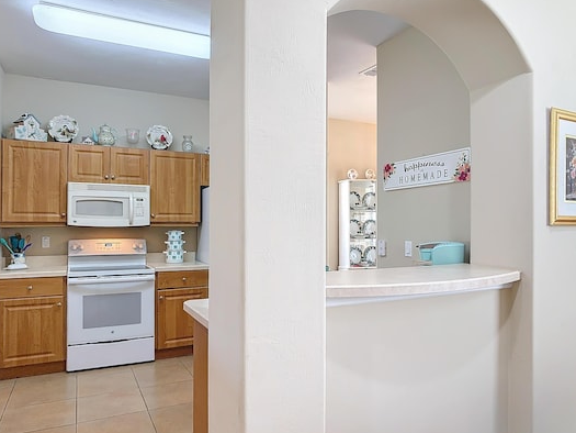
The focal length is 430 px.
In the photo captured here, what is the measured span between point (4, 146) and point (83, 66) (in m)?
0.98

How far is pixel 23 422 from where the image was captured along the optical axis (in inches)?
110

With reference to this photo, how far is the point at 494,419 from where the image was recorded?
205 cm

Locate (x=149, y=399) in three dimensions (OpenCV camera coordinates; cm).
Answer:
(-103, 136, 316)

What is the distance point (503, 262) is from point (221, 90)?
1614mm

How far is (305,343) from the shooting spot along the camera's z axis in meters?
1.40

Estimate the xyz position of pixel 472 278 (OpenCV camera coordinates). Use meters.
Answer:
(0.78, 0.26, 1.79)

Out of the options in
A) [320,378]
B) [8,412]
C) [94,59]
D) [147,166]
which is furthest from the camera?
[147,166]

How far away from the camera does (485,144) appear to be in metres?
2.24

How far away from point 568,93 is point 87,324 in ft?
13.0

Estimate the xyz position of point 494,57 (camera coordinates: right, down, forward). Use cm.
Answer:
(102, -78, 210)

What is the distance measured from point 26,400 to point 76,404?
1.38ft

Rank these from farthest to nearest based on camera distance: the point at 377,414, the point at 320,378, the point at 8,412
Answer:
the point at 8,412
the point at 377,414
the point at 320,378

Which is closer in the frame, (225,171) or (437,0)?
(225,171)

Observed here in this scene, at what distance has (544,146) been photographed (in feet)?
6.79

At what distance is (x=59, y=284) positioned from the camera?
376cm

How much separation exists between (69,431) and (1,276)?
157 cm

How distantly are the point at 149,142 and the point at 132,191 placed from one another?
1.97 ft

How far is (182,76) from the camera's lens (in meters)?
4.09

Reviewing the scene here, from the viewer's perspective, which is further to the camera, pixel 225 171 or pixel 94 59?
pixel 94 59

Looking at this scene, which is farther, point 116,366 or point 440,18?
point 116,366

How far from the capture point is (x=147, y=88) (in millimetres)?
4485

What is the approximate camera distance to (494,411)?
6.74 ft
